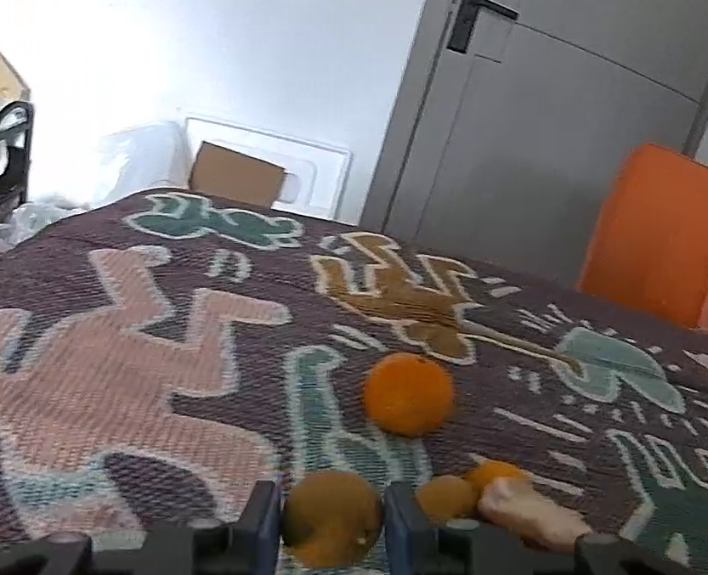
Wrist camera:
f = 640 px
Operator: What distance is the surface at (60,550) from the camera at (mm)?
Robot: 81 mm
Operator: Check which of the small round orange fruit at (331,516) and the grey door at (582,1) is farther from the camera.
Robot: the grey door
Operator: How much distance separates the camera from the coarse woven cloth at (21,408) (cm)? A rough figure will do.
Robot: 23 cm
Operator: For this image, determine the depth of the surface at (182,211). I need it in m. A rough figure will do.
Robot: 0.47 m
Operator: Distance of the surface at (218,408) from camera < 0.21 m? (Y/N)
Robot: N
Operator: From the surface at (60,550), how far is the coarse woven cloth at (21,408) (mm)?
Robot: 175 mm
